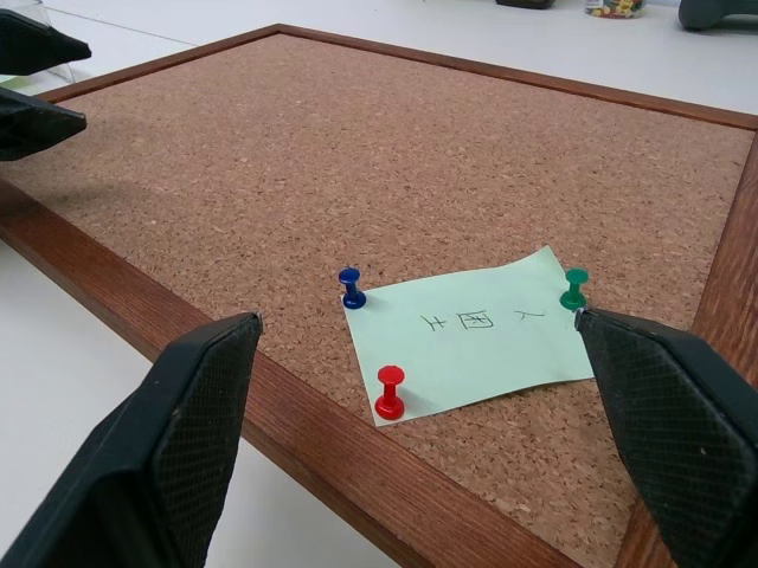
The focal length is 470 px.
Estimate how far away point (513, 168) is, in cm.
21.7
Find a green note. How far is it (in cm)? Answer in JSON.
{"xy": [473, 330], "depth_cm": 14.0}
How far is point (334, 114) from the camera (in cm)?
26.7
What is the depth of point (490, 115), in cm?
26.3
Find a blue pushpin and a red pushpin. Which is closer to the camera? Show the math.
Blue pushpin: pixel (351, 286), depth ≈ 14.6 cm
Red pushpin: pixel (389, 393), depth ≈ 11.8 cm
Comparison: 11.8 < 14.6
Closer to the camera: red pushpin
